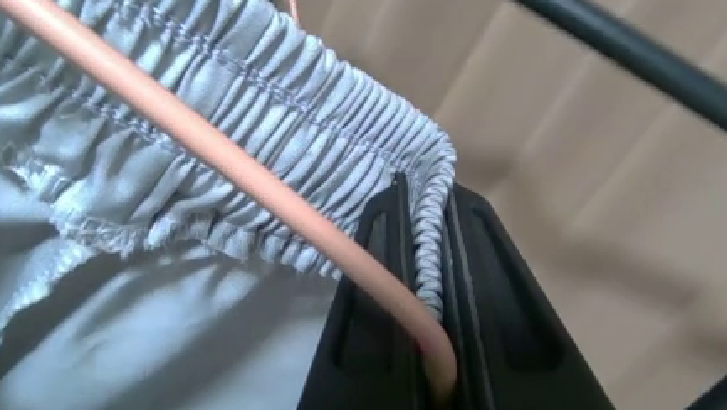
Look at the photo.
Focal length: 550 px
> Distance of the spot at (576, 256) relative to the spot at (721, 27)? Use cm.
About 25.5 cm.
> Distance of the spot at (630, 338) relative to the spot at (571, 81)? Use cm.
About 31.8 cm.
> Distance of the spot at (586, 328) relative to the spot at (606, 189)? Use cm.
About 18.3 cm.
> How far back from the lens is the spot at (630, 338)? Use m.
About 0.617 m.
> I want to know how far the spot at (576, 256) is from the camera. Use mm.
About 582 mm.
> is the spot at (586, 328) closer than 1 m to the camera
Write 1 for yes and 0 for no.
1
